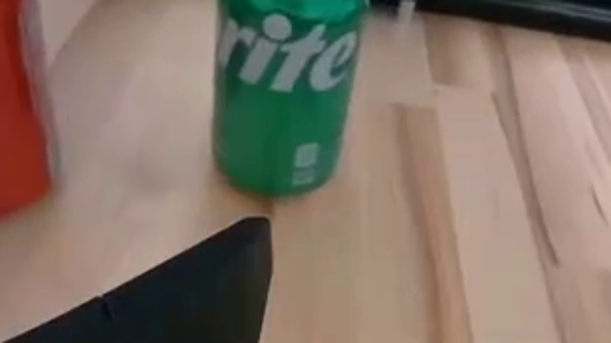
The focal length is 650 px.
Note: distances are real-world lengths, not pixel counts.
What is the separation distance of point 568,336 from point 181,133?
225 millimetres

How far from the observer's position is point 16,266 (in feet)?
0.952

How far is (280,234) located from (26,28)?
138 millimetres

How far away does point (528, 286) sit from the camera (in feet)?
1.010

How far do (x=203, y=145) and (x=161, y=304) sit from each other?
0.283 metres

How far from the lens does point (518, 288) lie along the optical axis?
0.306 metres

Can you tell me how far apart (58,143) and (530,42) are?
0.351m

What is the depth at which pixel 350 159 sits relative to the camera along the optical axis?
1.189ft

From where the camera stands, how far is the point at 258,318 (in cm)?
10.4

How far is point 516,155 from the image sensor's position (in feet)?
1.255

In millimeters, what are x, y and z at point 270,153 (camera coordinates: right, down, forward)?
(-15, -9, 305)

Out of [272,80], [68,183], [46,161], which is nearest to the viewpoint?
[272,80]

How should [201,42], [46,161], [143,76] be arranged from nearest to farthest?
1. [46,161]
2. [143,76]
3. [201,42]

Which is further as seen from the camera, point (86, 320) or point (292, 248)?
point (292, 248)

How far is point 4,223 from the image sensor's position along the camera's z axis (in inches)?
12.04

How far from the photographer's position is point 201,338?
8.4 centimetres

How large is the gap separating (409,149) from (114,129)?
0.162m

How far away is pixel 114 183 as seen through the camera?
331mm

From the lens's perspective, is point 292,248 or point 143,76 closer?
point 292,248

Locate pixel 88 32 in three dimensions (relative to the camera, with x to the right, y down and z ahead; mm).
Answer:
(-133, -88, 424)

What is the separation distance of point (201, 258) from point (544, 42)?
1.532ft

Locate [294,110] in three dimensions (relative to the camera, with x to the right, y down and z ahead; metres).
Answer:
(-0.004, -0.027, 0.288)
